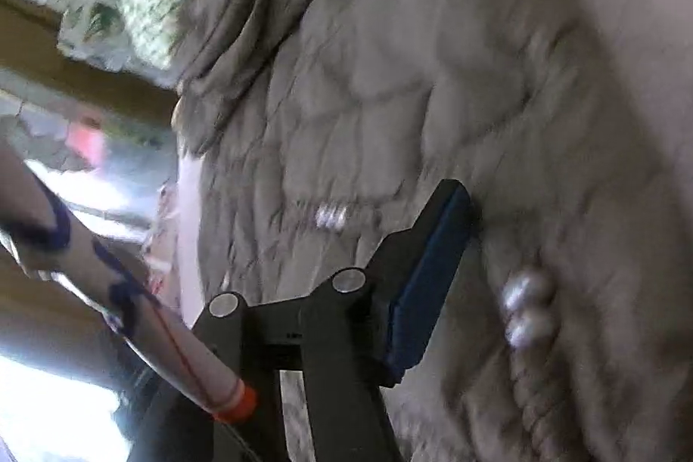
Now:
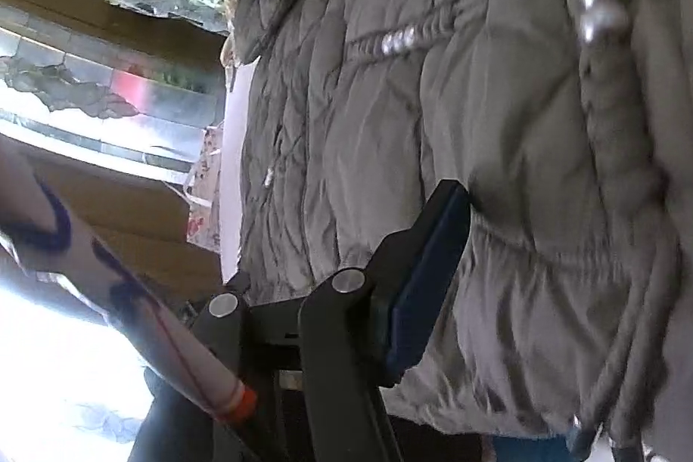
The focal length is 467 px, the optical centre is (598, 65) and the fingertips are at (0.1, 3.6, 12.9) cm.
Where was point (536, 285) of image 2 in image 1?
out of view
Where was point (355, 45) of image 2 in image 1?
[293, 201]
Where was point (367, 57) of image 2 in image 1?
[304, 221]
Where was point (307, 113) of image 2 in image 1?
[256, 241]
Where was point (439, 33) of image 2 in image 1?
[367, 226]
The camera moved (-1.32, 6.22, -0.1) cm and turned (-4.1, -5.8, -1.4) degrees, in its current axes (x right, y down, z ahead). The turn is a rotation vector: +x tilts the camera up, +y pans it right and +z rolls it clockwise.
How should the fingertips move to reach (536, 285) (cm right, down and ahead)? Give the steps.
Match in image 1: out of view, so can't triangulate
Estimated depth ≈ 10.4 cm
Right of the camera ≈ -1.5 cm
Down from the camera ≈ 5.3 cm
Offset = (right, down, depth) - fingertips = (-1.5, 5.3, 10.4) - (0.1, 3.6, 12.9) = (-1.6, 1.7, -2.5) cm
Would closing now pinch that exact spot? maybe
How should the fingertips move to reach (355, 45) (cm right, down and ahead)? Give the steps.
Match in image 1: (293, 201)
Lens distortion: too large to triangulate
Estimated depth ≈ 22.1 cm
Right of the camera ≈ -12.7 cm
Down from the camera ≈ -1.1 cm
Offset = (right, down, depth) - fingertips = (-12.7, -1.1, 22.1) - (0.1, 3.6, 12.9) = (-12.8, -4.7, 9.2) cm
Would closing now pinch that exact spot? no
